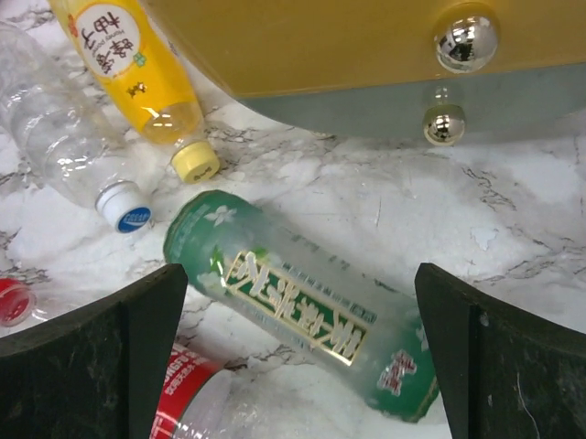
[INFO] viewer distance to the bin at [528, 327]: not found
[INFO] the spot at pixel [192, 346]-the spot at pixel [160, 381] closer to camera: the spot at pixel [160, 381]
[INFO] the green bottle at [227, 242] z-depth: 22.9 centimeters
